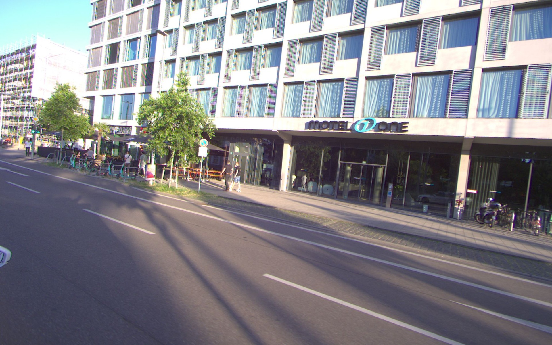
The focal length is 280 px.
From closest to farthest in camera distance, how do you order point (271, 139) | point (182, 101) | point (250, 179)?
point (182, 101)
point (271, 139)
point (250, 179)

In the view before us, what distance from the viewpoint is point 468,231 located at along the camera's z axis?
12186 millimetres

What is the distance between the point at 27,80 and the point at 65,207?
2960 inches

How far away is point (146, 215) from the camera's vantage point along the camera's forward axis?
8.12 m

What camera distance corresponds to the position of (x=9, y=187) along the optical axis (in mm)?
9714

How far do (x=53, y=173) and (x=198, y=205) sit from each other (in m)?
11.8

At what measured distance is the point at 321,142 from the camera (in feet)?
67.7

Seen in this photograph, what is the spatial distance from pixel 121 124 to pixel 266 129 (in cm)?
2263

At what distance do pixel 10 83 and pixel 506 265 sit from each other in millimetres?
94300

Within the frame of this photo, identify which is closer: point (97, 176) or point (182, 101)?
point (182, 101)

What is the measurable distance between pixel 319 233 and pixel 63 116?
24.1 meters

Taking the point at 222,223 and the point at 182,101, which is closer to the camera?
the point at 222,223

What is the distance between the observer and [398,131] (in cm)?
1569

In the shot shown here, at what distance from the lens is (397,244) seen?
345 inches

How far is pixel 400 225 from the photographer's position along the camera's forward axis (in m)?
11.8

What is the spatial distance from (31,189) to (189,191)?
265 inches

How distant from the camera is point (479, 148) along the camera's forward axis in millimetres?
15663

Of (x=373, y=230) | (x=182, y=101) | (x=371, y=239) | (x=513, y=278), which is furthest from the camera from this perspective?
(x=182, y=101)

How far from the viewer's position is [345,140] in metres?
19.7

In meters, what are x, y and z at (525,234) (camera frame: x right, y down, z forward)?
(11.45, 2.39, 13.10)

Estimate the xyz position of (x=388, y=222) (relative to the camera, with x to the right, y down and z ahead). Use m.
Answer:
(4.90, 1.77, 12.48)

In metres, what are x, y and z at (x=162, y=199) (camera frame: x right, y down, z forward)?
(-4.95, 0.81, 12.23)

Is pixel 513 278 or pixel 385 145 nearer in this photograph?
pixel 513 278
